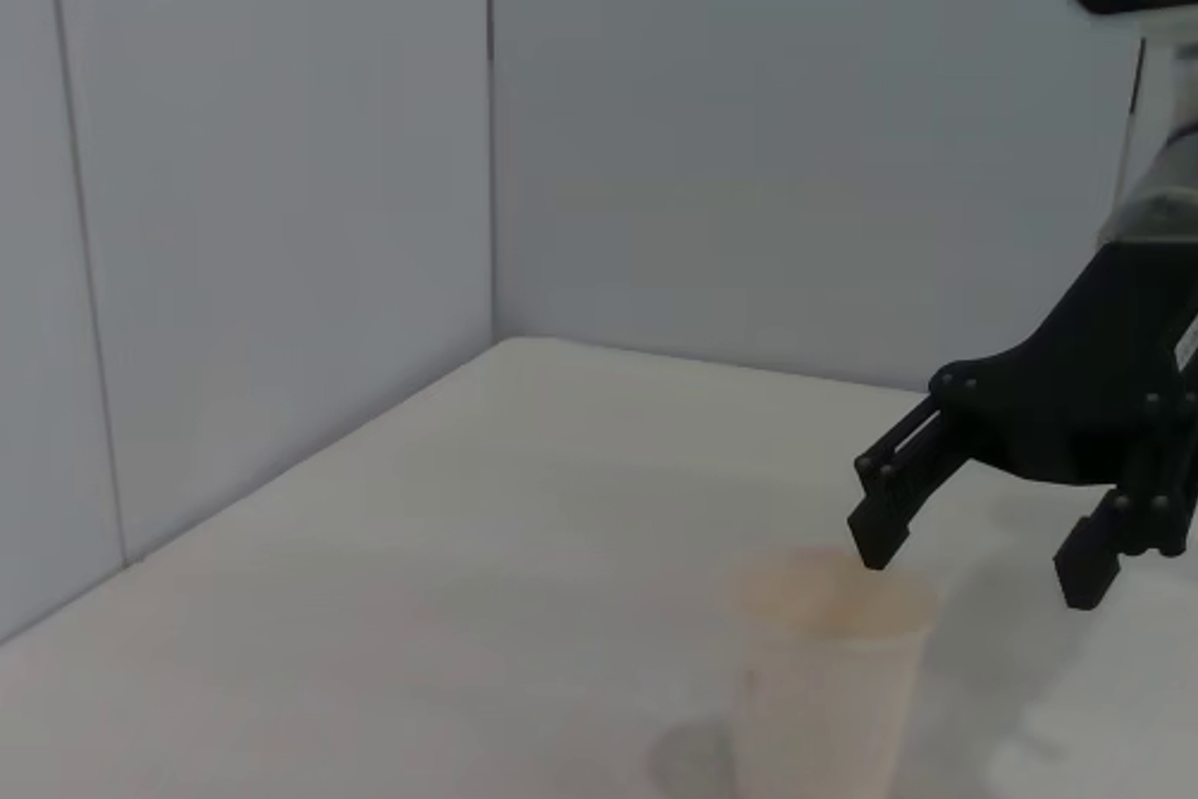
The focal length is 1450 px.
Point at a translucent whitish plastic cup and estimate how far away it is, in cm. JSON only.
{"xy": [824, 695], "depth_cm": 46.3}
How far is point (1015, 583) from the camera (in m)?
0.68
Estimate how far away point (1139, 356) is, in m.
0.42
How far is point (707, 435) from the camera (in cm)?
83.5
